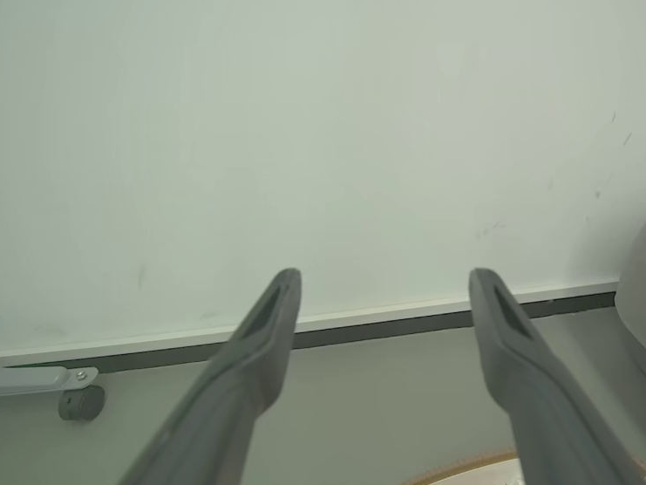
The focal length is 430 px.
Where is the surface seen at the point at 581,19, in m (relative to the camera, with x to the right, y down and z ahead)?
(0.349, -0.304, 0.532)

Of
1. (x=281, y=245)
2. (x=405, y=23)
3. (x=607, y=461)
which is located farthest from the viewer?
(x=281, y=245)

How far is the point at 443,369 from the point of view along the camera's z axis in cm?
69.0

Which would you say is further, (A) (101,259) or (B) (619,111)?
(A) (101,259)

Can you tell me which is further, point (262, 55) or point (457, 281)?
point (457, 281)

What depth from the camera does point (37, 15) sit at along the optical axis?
0.54 metres

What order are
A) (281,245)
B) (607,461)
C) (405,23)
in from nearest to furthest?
(607,461) → (405,23) → (281,245)

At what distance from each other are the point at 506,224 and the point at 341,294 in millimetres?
305

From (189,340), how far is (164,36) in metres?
0.47

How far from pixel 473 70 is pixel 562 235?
12.97 inches

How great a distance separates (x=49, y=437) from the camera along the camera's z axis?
681 mm

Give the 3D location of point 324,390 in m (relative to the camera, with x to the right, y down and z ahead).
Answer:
(0.004, 0.247, 0.693)

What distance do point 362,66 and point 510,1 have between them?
209mm

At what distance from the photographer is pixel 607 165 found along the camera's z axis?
62.5cm

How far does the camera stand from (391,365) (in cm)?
71.5

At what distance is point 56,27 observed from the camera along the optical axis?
0.55m

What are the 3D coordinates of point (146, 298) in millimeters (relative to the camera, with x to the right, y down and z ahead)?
(-284, 93, 723)

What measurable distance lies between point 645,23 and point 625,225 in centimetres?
32.4

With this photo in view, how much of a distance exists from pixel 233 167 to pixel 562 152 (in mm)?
499

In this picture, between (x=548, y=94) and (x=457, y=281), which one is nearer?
(x=548, y=94)

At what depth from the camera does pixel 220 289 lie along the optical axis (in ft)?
2.36

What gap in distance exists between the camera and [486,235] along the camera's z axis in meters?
0.68

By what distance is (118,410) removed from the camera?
707mm
